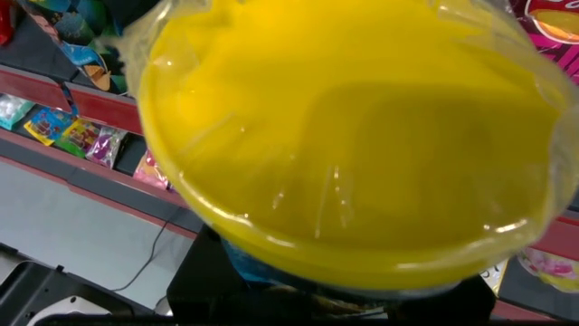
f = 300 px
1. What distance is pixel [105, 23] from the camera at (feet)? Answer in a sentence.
Pixel [105, 23] sits 0.9 feet from the camera.
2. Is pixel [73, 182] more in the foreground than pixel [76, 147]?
No
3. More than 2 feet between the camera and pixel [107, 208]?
Yes
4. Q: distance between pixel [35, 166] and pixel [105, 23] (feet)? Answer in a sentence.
The actual distance between pixel [35, 166] and pixel [105, 23] is close to 4.7 feet.
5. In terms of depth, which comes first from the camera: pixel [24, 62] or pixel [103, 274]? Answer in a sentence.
Checking pixel [24, 62] against pixel [103, 274], the one with less depth is pixel [24, 62].
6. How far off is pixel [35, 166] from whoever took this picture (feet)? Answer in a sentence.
Relative to the camera, pixel [35, 166] sits at a depth of 4.4 feet.
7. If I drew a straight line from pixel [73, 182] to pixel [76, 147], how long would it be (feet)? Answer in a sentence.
Going straight from pixel [73, 182] to pixel [76, 147] covers 1.8 feet.
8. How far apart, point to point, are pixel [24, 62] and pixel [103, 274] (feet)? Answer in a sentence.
From pixel [24, 62] to pixel [103, 274] it is 3.6 feet.
